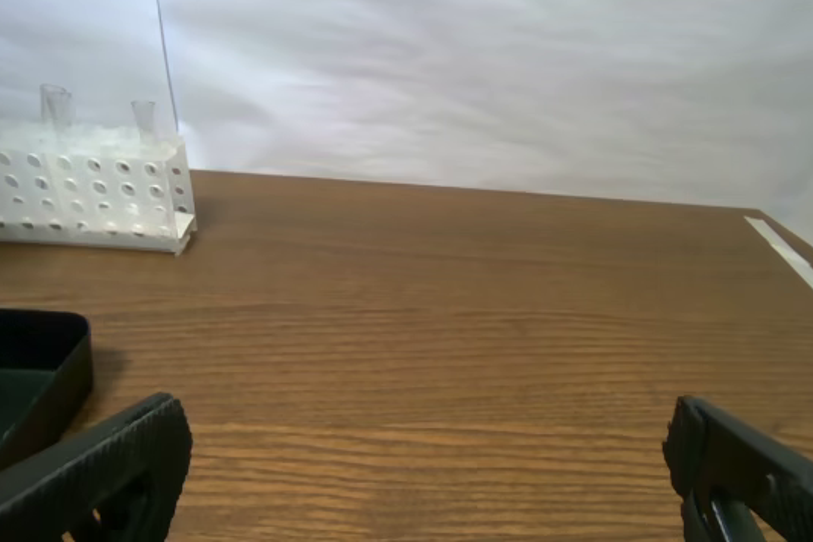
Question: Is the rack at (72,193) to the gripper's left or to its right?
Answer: Pretty sure it's left.

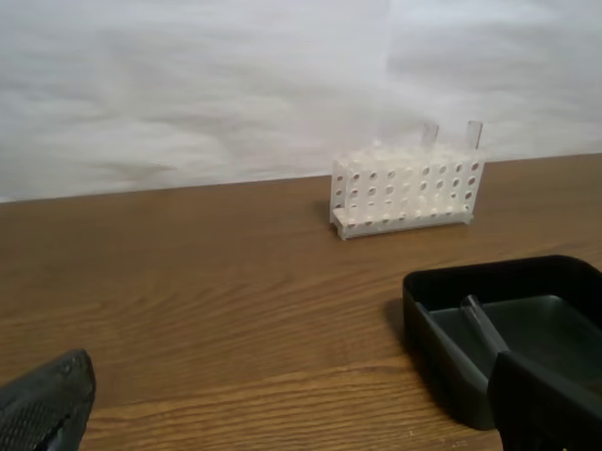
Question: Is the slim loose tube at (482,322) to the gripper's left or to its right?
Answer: Pretty sure it's right.

